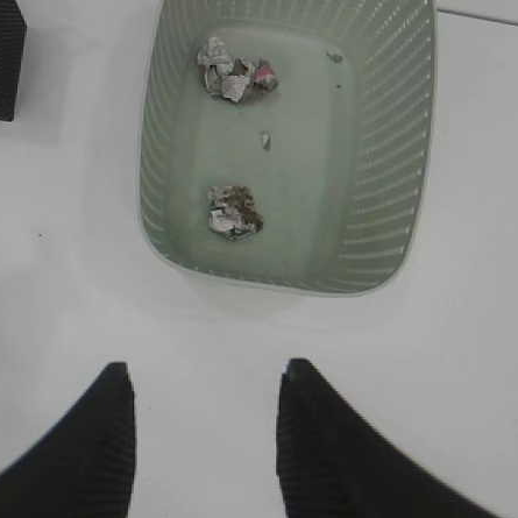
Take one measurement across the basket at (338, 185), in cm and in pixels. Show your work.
Actual size ≈ 15.9 cm
Edge pixels: (141, 139), (428, 148)
Size in pixels = sqrt((428 - 141)^2 + (148 - 139)^2) = 287 px
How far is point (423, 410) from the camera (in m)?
0.387
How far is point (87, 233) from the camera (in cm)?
38.5
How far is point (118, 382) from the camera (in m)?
0.103
